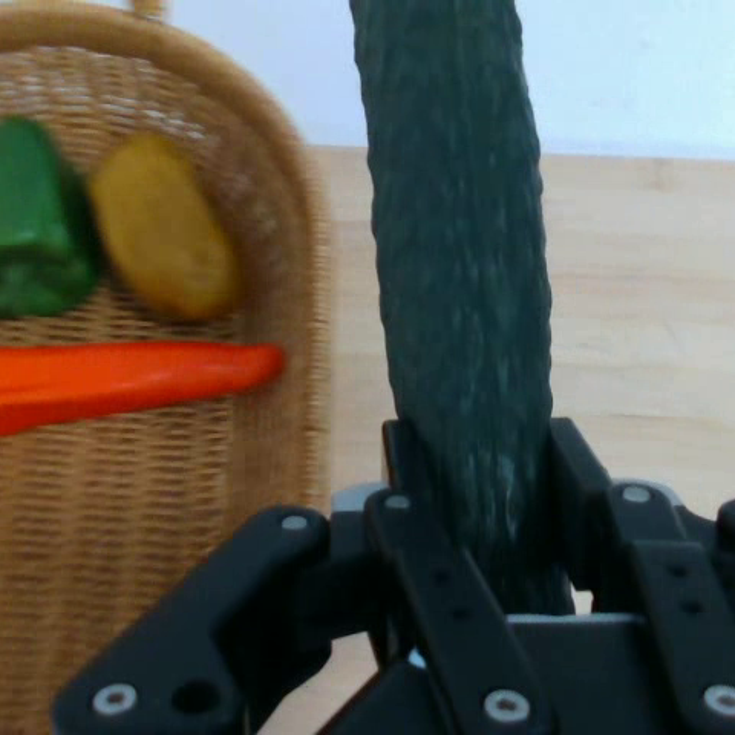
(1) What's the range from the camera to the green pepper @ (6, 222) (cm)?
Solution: 38.8 centimeters.
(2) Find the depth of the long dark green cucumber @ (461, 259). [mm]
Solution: 173 millimeters.
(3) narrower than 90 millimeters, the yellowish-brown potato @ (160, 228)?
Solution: Yes.
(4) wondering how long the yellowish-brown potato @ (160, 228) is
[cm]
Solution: 8.7 centimeters.
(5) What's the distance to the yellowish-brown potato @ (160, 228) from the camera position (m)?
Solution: 0.402 meters.
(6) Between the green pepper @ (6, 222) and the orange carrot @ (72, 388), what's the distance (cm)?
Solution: 7.5 centimeters.
